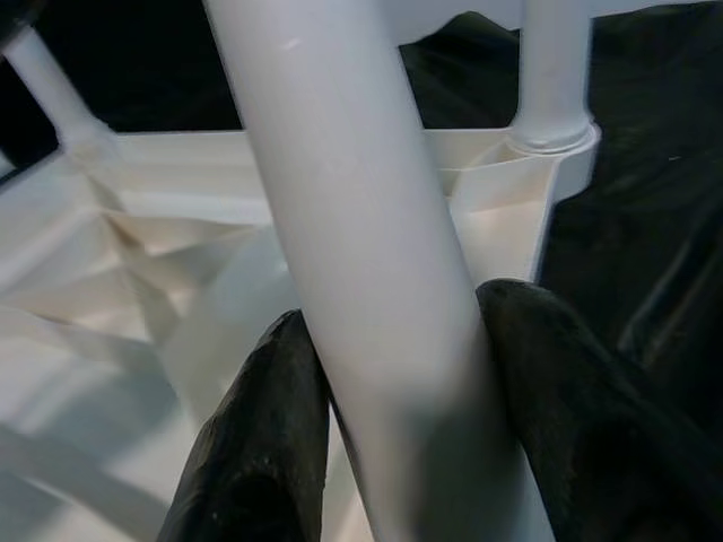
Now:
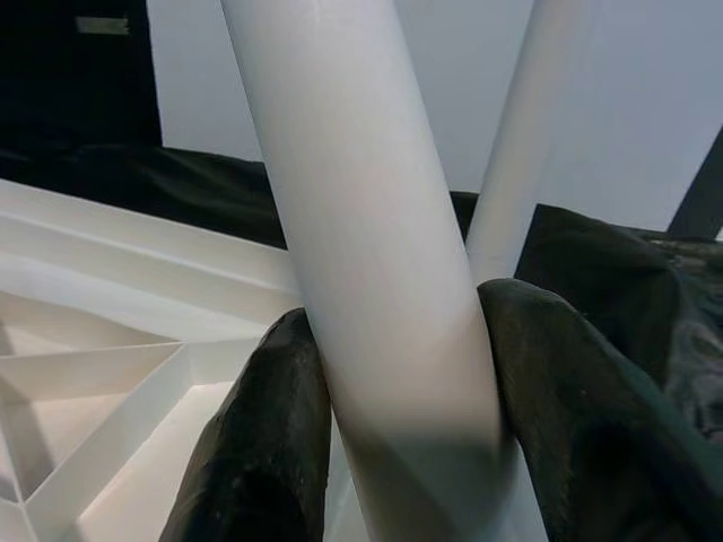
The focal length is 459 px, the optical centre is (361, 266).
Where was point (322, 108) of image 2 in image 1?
moved
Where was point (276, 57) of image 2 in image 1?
moved
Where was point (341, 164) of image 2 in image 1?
moved
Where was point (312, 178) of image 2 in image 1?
moved
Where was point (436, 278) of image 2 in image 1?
moved
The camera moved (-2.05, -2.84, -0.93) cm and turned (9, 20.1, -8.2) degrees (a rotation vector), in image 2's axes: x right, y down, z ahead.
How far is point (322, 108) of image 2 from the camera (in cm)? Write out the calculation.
Match in image 1: it moved, so can't triangulate
Estimated depth ≈ 7.2 cm
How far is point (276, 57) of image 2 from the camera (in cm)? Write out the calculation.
Match in image 1: it moved, so can't triangulate
Estimated depth ≈ 7.4 cm
